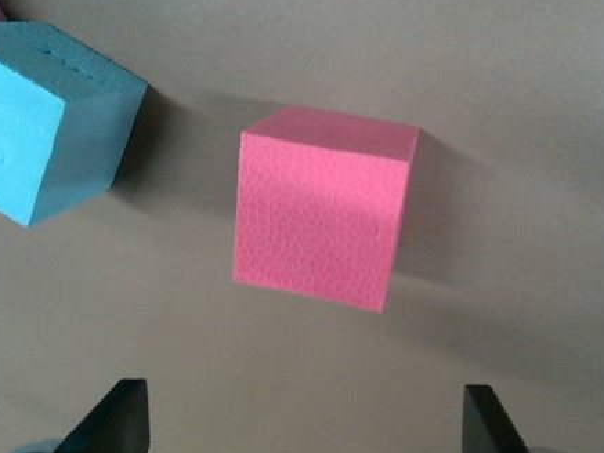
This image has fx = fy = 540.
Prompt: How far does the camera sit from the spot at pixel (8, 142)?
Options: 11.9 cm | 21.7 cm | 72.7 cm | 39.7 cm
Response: 21.7 cm

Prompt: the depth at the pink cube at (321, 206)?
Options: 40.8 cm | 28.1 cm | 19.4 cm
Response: 19.4 cm

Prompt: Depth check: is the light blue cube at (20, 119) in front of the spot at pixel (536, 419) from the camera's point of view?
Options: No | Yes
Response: Yes

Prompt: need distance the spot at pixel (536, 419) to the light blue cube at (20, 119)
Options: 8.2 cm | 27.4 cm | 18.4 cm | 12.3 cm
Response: 27.4 cm

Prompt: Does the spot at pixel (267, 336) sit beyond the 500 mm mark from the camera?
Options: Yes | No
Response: No

